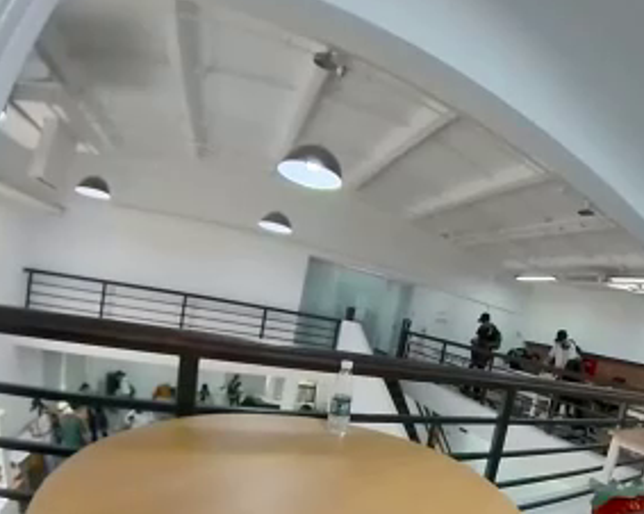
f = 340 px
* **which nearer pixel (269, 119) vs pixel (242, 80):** Pixel (242, 80)
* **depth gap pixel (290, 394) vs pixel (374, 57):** 4.41 metres
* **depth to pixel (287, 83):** 4.30 metres
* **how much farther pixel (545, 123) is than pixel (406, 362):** 0.22 metres
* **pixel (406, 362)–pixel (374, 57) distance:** 1.26 metres
